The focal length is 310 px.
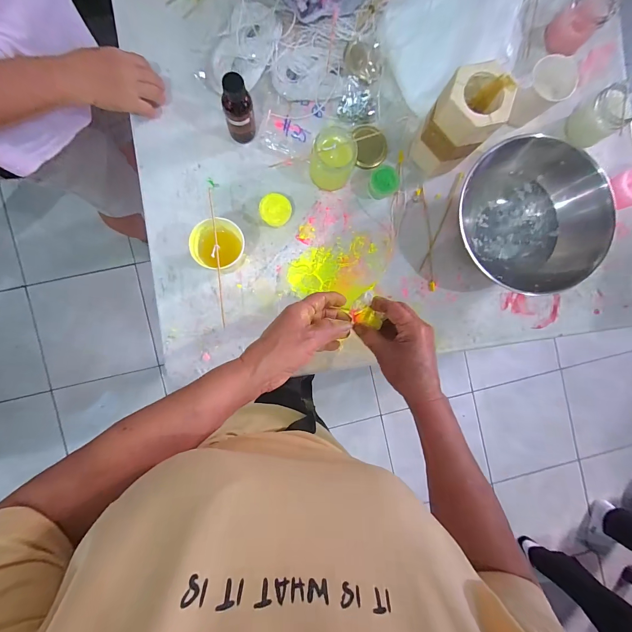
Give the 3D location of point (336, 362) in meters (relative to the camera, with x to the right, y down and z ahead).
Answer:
(0.036, 0.081, 0.534)

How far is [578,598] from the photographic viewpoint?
1036 mm

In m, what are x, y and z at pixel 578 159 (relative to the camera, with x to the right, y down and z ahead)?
(0.395, -0.235, 0.465)

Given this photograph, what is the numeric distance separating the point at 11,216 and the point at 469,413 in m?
1.91

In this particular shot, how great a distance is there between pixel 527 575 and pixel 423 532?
6.74 inches

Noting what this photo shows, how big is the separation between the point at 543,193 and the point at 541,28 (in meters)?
0.30

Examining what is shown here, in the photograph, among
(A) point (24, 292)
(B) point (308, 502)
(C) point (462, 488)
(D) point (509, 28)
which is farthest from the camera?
(A) point (24, 292)

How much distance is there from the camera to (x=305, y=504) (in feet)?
0.71

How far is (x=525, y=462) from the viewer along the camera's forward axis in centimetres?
136.1

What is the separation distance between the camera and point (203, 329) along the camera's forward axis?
1.672 ft

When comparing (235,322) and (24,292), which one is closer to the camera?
(235,322)

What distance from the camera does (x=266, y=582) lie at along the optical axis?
17.2 centimetres

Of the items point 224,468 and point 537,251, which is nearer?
point 224,468

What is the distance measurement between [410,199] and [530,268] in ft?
0.76

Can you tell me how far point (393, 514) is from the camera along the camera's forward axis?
0.24 meters

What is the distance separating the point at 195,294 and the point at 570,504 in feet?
5.69

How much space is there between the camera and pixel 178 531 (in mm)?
179

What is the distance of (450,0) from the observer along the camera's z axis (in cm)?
47.8

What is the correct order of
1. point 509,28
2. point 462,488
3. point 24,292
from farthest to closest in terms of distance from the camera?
point 24,292
point 509,28
point 462,488

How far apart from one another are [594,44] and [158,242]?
83.5 cm

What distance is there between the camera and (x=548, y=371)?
1.30 metres

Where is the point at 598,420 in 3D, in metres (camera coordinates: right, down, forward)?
(1.168, 0.433, 1.274)

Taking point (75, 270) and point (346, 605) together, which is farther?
point (75, 270)
